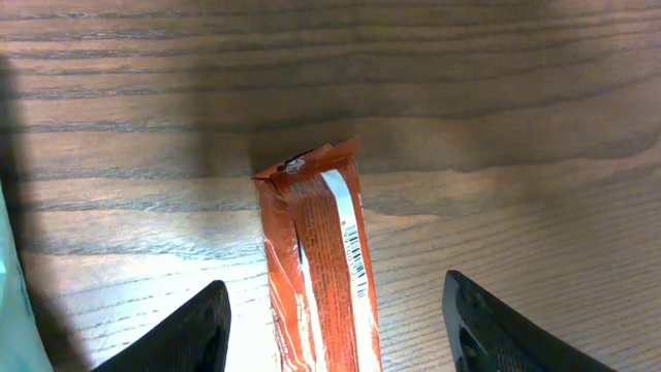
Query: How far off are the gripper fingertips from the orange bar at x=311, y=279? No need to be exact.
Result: approximately 0.03 m
